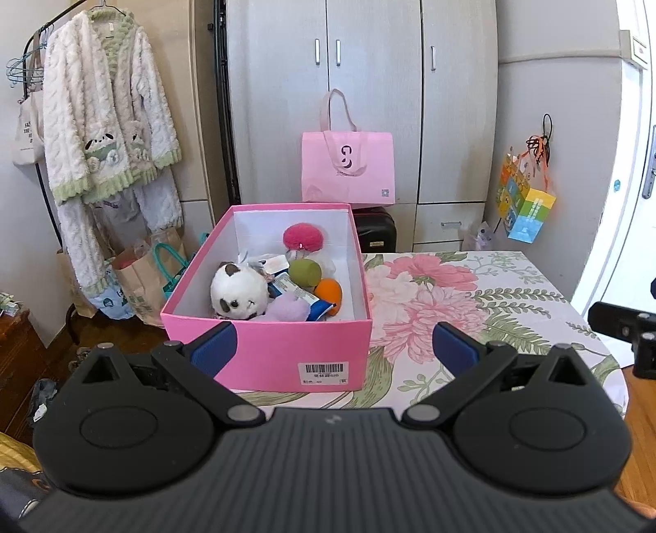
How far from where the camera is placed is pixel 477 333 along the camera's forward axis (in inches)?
15.20

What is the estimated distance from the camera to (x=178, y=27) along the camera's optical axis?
0.848 metres

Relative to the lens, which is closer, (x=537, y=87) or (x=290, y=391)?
(x=290, y=391)

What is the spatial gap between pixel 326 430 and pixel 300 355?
23.6 centimetres

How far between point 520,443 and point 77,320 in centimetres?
176.6

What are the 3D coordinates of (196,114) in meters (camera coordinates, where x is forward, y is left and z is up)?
(1.047, 0.536, 0.550)

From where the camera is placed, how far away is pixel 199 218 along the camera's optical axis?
1.271 m

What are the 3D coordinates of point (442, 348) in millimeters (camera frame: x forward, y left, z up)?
(123, -48, -42)

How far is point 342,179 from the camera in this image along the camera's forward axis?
1.003m

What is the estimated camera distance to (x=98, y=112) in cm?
64.9

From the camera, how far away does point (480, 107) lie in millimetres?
1031

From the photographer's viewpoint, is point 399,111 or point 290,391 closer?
point 290,391

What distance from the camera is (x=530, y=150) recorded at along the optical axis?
821 mm

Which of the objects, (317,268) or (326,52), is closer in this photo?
(317,268)

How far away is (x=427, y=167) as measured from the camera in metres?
1.145

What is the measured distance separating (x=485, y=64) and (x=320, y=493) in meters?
1.347

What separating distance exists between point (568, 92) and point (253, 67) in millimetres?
1042

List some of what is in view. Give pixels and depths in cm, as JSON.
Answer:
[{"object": "pink box", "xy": [287, 352], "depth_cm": 27.6}]
